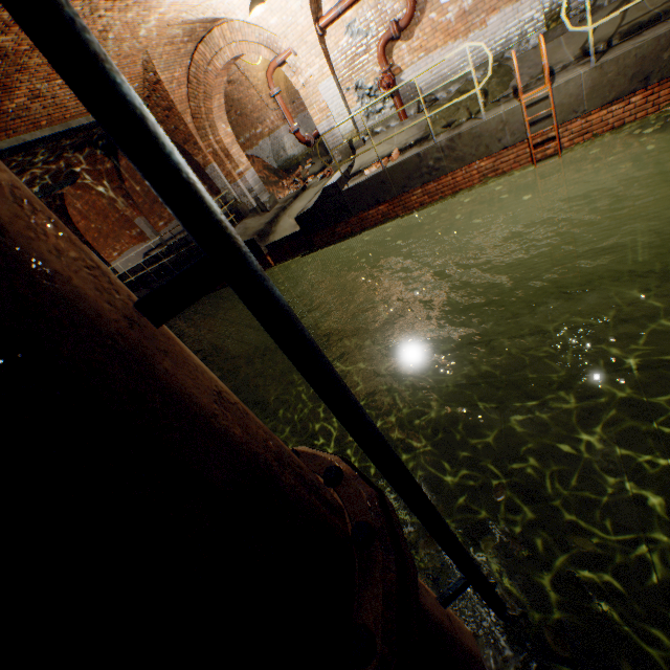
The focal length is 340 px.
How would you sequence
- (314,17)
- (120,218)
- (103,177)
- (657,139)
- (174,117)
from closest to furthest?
1. (657,139)
2. (314,17)
3. (174,117)
4. (103,177)
5. (120,218)

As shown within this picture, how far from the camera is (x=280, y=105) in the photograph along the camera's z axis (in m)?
9.59

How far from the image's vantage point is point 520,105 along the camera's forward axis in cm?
636

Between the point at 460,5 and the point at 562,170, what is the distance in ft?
14.2

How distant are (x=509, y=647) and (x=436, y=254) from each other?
25.8ft

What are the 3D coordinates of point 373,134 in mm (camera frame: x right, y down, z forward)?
(1078, -5657, 9453)

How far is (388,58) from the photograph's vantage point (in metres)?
8.29

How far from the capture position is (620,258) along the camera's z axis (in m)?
7.67

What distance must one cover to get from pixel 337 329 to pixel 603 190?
317 inches

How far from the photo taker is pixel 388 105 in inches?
352

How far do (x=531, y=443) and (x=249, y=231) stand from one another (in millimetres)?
9914

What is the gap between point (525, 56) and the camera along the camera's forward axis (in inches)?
289

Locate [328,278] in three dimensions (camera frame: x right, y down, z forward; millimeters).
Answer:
(-222, -1830, 10945)

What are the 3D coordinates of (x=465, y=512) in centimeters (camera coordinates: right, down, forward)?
(257, 350, 661)

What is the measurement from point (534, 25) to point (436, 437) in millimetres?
9340

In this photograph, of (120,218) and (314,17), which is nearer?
(314,17)

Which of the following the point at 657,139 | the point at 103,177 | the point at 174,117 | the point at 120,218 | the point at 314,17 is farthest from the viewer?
the point at 120,218

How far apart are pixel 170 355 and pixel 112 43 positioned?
31.1ft

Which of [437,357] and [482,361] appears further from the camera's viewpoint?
[437,357]

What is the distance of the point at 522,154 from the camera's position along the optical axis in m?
6.92

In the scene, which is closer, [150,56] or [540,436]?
[540,436]

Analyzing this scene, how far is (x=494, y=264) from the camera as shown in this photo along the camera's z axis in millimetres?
8688

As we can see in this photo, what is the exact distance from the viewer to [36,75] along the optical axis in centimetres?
621
